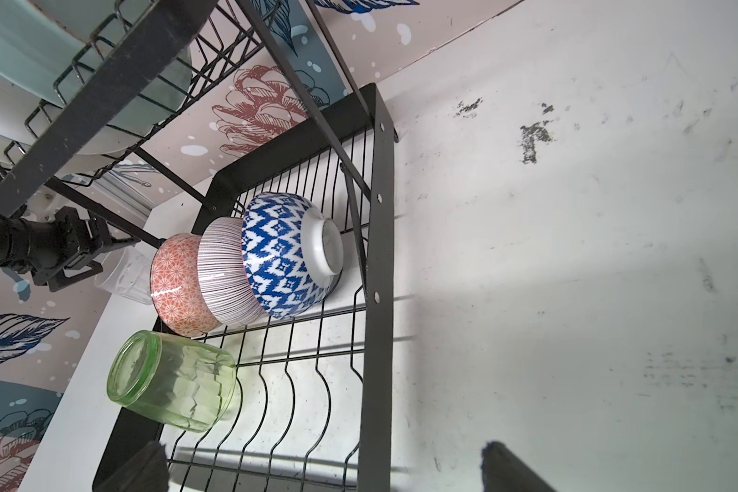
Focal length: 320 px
Trimming one side off the image so that the striped bowl @ (230, 300) is cut out, which side goes, the left or right? Return JSON.

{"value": "left"}

If only the left half of the picture were kept, would the striped bowl @ (230, 300) be cropped out? Return JSON.

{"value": "no"}

